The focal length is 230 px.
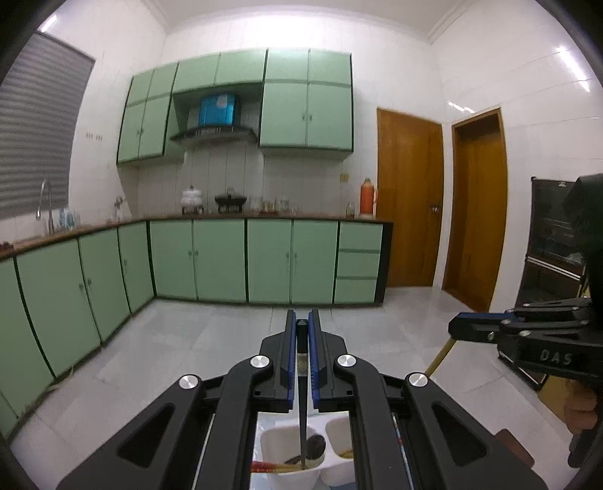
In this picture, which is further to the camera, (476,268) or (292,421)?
(476,268)

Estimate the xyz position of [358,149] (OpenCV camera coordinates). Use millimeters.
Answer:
(596, -1115, 2172)

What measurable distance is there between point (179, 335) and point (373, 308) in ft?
5.322

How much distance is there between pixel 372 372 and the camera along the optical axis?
6.9 centimetres

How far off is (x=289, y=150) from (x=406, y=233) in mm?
1541

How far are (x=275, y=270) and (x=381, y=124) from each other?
1908 millimetres

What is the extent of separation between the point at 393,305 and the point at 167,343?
191.1cm

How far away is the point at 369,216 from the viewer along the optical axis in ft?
6.355

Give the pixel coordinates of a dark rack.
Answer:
[550, 241]

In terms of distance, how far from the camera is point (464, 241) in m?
2.210

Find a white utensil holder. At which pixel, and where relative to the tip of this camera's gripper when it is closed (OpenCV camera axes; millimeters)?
(281,439), offset (-24, 189, 86)

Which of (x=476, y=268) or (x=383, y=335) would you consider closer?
(x=383, y=335)

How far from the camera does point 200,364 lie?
1.142 metres

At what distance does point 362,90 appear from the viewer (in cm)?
200.9

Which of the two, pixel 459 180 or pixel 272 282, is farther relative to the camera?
pixel 459 180

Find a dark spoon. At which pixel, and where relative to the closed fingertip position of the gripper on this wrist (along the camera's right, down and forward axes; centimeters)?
(315,447), offset (1.7, 18.5, 6.8)

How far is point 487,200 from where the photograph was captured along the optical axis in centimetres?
177.3

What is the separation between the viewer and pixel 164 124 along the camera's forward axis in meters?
1.607

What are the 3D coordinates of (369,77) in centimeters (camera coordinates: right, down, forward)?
(77.7, -203.1, 196.5)

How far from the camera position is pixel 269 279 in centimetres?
188.4
